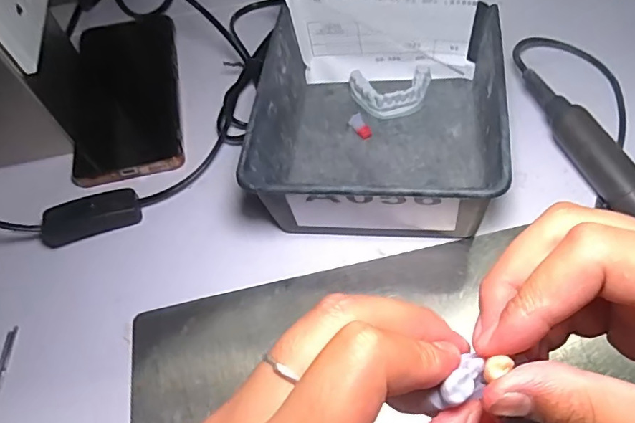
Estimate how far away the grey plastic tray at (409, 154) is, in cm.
34.5
